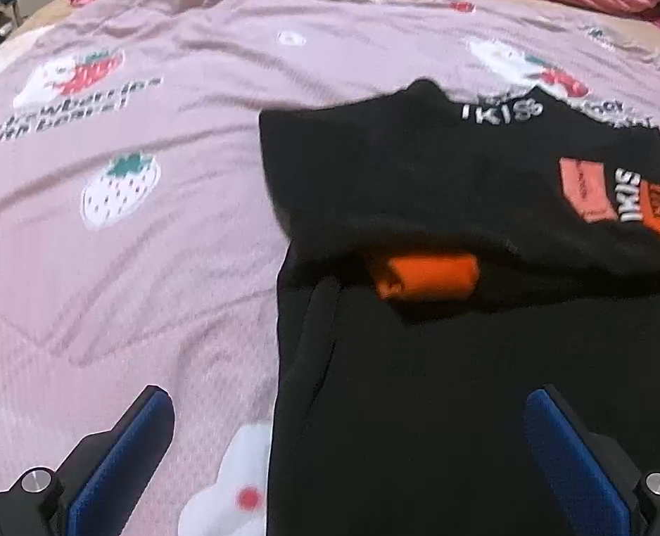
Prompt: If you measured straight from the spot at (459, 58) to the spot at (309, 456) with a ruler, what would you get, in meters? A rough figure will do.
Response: roughly 0.48 meters

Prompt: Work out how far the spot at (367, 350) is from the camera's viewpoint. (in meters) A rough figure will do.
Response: Somewhere near 0.21 meters.

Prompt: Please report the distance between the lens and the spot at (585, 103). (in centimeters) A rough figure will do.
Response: The depth is 42 centimeters.

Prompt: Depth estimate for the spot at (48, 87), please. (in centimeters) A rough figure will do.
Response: Maybe 41 centimeters.

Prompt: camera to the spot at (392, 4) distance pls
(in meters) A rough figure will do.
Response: It's about 0.60 meters away.

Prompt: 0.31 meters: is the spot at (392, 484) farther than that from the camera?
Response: nope

